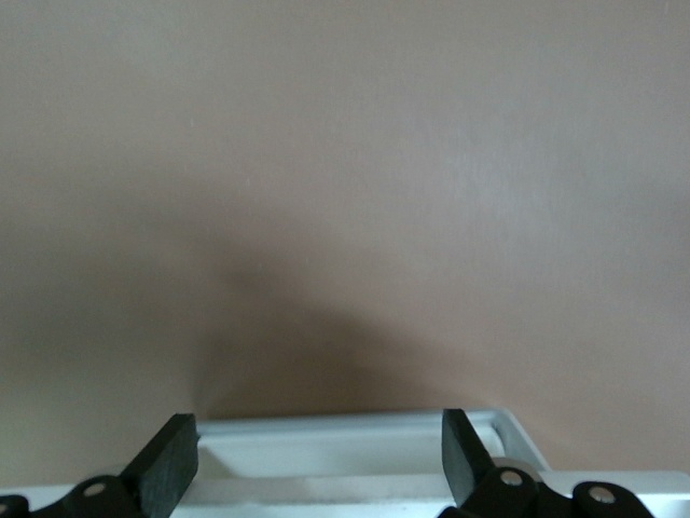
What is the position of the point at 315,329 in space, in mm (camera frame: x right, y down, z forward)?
(-28, 56, 355)

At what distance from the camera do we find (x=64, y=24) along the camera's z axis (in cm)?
32.0

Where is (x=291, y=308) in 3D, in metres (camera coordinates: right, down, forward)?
(-0.048, 0.037, 0.353)

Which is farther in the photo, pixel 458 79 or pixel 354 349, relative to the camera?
pixel 354 349

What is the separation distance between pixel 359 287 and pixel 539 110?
19.3 centimetres

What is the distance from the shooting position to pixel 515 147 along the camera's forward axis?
317mm

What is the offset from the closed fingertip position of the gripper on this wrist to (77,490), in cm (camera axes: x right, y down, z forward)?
(-5.7, -0.6, -6.1)

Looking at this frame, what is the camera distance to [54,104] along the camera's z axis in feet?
1.088

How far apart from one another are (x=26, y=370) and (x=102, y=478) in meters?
0.360

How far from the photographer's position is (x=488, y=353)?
349 mm

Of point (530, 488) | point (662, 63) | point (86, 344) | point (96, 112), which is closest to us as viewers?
point (530, 488)

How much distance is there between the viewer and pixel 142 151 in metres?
0.335

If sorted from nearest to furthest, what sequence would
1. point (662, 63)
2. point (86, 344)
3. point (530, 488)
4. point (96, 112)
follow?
point (530, 488)
point (662, 63)
point (96, 112)
point (86, 344)

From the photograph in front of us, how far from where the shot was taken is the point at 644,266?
1.075ft

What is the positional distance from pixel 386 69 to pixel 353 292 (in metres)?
0.175

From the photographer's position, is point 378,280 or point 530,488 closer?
point 530,488

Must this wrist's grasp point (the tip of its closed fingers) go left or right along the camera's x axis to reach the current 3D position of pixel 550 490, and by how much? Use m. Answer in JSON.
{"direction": "right", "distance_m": 0.062}

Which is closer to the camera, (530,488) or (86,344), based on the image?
(530,488)

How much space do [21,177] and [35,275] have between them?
0.084 meters

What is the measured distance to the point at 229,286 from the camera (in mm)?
352

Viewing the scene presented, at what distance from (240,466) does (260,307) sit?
0.450 feet

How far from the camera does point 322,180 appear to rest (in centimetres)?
33.1

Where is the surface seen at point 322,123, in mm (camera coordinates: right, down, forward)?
(-20, -108, 323)

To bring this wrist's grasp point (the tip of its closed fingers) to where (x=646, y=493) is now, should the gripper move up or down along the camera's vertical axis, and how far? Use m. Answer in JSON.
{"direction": "down", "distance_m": 0.025}

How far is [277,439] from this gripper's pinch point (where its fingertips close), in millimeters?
217

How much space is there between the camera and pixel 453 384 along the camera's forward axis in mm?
357

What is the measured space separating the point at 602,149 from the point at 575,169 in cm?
2.4
